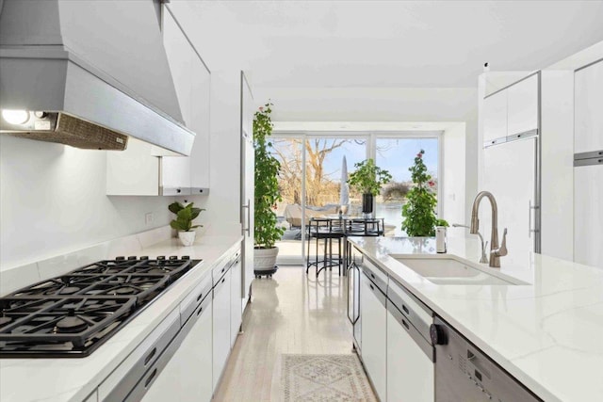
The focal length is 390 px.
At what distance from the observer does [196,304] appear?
1.82m

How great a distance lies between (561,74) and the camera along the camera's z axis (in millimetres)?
3561

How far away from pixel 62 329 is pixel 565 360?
3.87 ft

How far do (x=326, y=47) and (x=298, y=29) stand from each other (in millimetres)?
495

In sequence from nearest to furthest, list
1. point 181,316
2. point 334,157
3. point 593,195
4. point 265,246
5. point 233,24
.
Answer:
point 181,316 < point 593,195 < point 233,24 < point 265,246 < point 334,157

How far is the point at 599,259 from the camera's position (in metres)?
3.25

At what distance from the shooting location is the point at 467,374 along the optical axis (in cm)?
106

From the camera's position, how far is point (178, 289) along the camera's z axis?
1577mm

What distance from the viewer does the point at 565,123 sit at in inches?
141

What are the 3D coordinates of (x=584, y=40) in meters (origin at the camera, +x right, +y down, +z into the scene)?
(3.15, -1.79, 4.35)

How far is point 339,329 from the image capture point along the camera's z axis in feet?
12.1

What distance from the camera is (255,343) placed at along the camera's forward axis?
3.36 metres

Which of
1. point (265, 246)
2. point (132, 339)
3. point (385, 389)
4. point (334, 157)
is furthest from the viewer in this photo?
point (334, 157)

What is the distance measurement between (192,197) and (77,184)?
153 centimetres

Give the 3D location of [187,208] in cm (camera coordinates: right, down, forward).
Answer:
(-89, 6, 305)

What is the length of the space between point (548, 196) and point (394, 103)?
300 cm

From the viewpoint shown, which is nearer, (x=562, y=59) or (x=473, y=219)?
(x=473, y=219)

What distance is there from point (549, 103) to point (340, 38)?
216cm

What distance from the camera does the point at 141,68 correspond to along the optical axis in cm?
151

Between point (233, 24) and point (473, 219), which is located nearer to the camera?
point (473, 219)

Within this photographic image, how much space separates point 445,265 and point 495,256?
455 mm

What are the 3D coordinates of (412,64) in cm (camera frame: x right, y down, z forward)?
(139, -172, 492)
